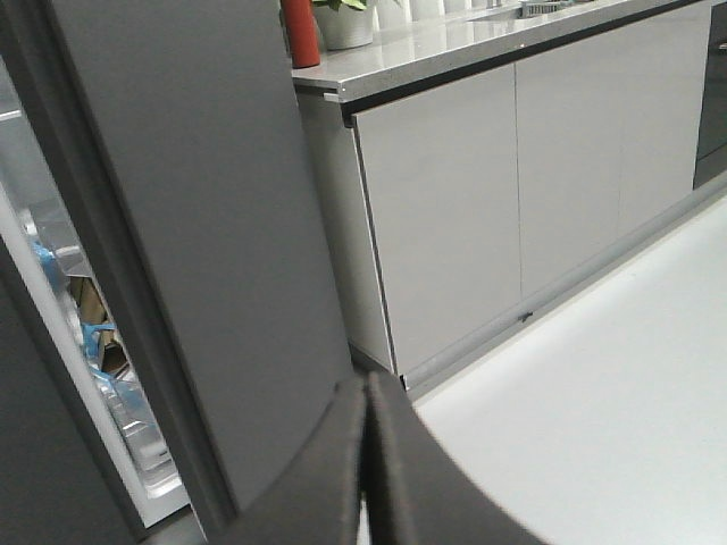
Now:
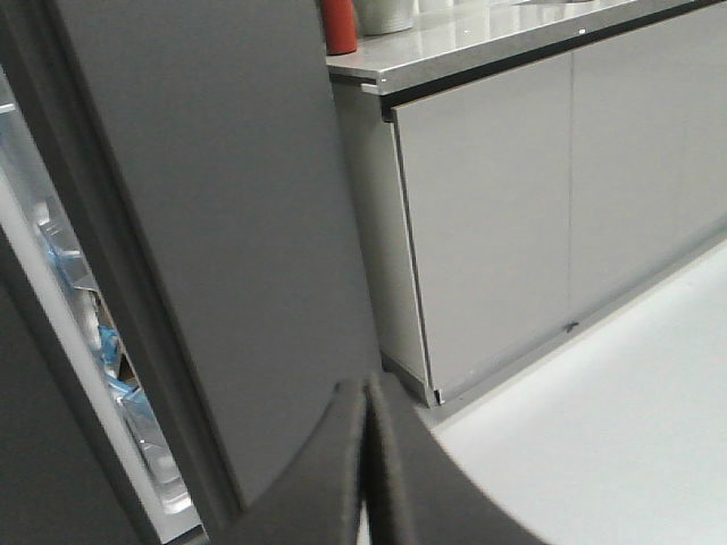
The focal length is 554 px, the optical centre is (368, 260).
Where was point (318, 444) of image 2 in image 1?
on the gripper
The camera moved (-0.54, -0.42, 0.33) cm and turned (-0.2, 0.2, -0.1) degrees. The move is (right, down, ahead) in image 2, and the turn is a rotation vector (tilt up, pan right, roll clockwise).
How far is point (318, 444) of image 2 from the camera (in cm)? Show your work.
Same point in image 1: it moves with the camera, so can't triangulate
Depth by eye ≈ 8.9 cm
